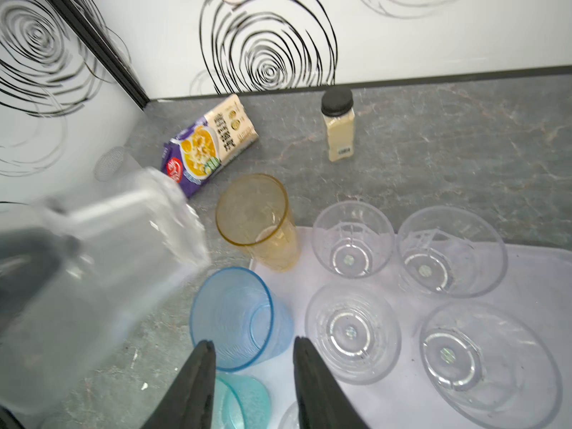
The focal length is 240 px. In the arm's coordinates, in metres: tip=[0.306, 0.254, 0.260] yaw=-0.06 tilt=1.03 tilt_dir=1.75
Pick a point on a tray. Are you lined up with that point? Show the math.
Tray: at (526, 295)
Where the gripper would land, going straight down: (325, 355)
Error right in the image ≈ 0.218 m
Error up in the image ≈ 0.051 m
Image right, in the arm's axes = (cos(yaw), sin(yaw)) = (cos(-0.06), sin(-0.06)) = (0.998, -0.060)
Image up, in the arm's axes = (-sin(yaw), cos(yaw)) = (0.060, 0.998)
Move = error right · image right + error up · image up = 0.218 · (0.998, -0.060) + 0.051 · (0.060, 0.998) = (0.221, 0.038) m
New position = tip + move = (0.306, 0.254) + (0.221, 0.038) = (0.527, 0.292) m
Distance to move = √(0.221² + 0.038²) = 0.224 m
Lined up (within 0.02 m)? 0.224 ≥ 0.02, so no
